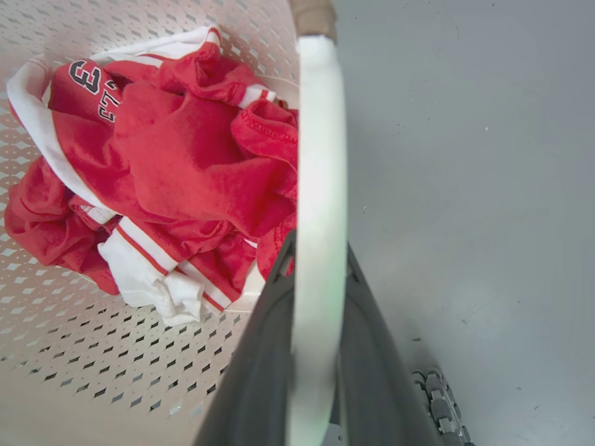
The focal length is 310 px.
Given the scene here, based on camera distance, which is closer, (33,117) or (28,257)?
(33,117)

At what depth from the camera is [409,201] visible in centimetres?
24.6

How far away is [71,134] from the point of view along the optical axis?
194 millimetres

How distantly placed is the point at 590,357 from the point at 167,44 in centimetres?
39.1

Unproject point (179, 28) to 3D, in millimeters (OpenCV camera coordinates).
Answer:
(-76, -125, 197)

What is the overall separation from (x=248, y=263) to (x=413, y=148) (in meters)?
0.159

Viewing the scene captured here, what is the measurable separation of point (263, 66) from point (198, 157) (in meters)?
0.086

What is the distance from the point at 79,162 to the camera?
0.635ft

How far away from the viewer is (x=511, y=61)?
8.23 inches

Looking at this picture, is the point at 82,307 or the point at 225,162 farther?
the point at 82,307

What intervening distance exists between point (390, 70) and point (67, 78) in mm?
231

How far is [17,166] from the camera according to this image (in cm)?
27.5

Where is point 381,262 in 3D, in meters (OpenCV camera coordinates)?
(0.072, 0.034, 0.262)

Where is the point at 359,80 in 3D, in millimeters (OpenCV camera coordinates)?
(48, -113, 241)

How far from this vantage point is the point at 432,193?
0.240 meters

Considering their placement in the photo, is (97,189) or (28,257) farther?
(28,257)

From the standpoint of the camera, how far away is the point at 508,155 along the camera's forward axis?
220 mm

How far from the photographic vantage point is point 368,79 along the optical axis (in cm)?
23.8

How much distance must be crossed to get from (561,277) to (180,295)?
0.953ft

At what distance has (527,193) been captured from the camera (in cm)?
22.1
